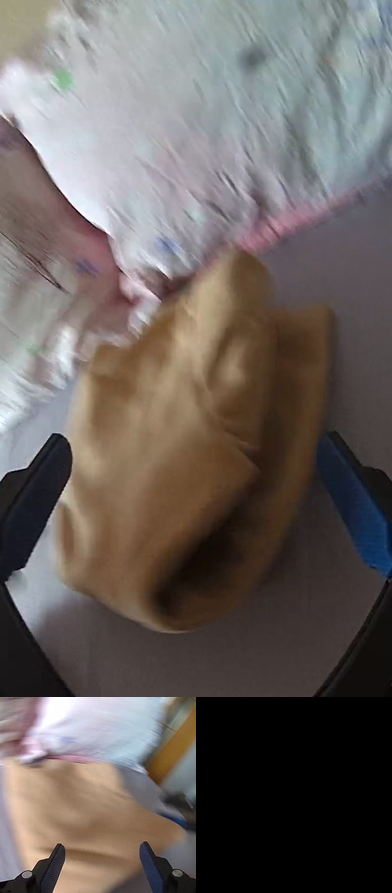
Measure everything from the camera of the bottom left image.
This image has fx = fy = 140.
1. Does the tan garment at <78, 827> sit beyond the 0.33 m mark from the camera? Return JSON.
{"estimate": false}
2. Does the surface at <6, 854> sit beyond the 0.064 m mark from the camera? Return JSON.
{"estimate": true}
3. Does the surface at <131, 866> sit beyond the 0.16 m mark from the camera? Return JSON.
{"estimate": true}
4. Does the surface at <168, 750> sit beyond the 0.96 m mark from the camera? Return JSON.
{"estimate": true}
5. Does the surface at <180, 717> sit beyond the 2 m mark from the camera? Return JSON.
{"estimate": false}
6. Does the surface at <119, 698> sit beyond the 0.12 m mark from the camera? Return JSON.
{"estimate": true}
